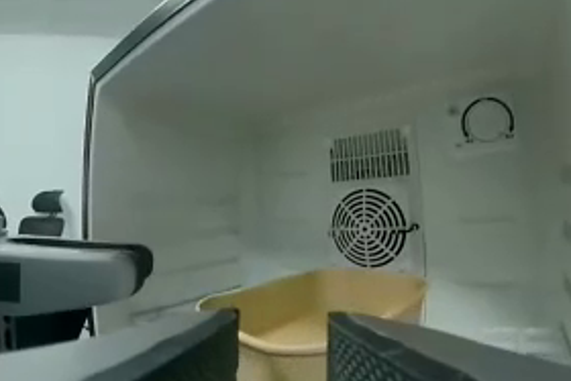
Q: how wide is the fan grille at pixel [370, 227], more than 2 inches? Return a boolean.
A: true
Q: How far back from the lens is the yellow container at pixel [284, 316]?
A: About 24.7 centimeters.
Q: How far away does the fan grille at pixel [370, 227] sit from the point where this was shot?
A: Close to 30.1 centimeters.
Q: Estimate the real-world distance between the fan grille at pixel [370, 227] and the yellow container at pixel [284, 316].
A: 12.2 centimeters
